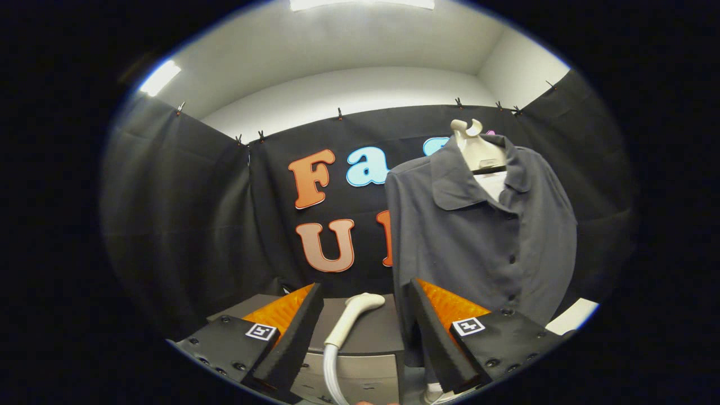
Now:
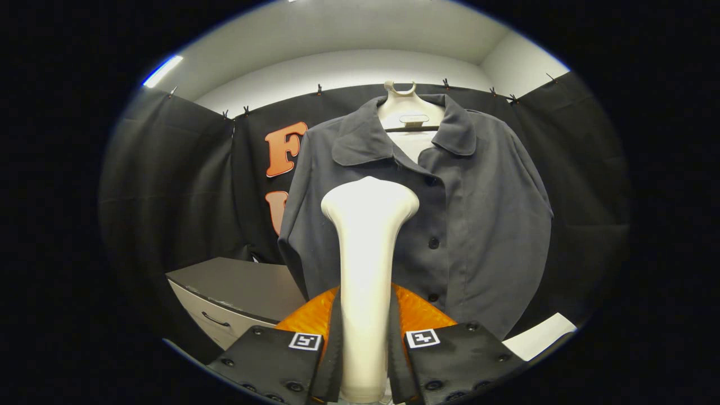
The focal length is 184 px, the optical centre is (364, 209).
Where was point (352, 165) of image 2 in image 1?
[455, 209]
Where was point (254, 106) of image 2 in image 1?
[269, 131]
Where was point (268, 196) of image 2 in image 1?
[298, 228]
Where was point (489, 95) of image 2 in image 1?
[496, 110]
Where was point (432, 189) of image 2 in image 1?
[511, 222]
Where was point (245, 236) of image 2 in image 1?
[275, 269]
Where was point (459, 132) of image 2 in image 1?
[520, 173]
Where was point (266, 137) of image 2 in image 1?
[290, 166]
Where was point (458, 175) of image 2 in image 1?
[522, 207]
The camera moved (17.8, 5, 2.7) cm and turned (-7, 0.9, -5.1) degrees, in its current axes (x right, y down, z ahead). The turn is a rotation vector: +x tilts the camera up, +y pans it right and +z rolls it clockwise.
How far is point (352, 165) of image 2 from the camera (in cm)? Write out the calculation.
Same point in image 1: (455, 209)
Lens distortion: too large to triangulate
Depth ≈ 27.1 cm
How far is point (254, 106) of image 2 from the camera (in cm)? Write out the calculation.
Same point in image 1: (269, 131)
Lens distortion: too large to triangulate
Depth ≈ 104.4 cm
